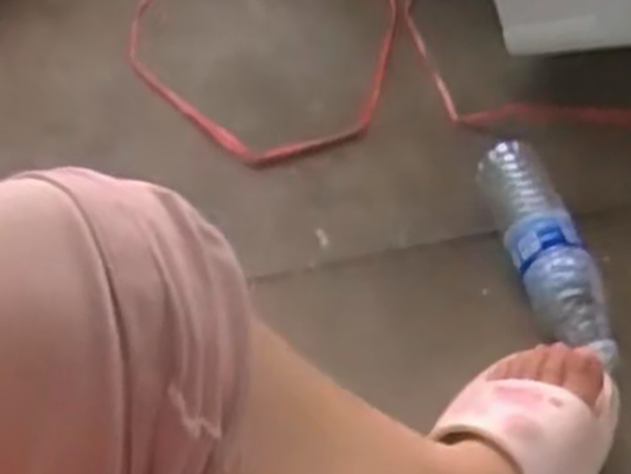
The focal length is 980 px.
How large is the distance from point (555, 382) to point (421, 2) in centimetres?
58.2

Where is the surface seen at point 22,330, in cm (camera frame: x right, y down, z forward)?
(-9.8, 3.1, 32.7)

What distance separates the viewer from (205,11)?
3.756 feet

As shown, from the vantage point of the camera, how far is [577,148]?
3.072ft

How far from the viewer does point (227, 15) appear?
1.149 metres

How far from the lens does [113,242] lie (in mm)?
360

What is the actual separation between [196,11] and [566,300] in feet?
1.916

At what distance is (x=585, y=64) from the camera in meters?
0.951

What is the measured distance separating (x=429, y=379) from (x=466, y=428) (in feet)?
0.390

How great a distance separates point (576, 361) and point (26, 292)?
47.6 cm

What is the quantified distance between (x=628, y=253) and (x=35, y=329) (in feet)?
2.134

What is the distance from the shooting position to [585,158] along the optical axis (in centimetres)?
92.8

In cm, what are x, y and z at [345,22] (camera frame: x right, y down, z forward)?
(3.6, -26.2, 118.8)

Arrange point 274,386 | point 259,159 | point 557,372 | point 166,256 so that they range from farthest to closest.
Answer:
point 259,159, point 557,372, point 274,386, point 166,256

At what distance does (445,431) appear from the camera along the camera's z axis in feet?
2.183

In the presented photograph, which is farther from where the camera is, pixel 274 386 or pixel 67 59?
pixel 67 59

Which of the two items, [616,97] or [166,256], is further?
[616,97]

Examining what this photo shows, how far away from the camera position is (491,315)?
81.1cm

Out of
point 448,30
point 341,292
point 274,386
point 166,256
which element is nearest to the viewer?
point 166,256

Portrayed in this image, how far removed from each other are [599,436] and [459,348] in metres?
0.140

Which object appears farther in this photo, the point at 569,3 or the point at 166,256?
the point at 569,3

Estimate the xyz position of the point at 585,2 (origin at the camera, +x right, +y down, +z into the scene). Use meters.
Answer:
(0.253, -0.220, 0.918)

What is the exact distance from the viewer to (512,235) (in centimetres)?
82.8
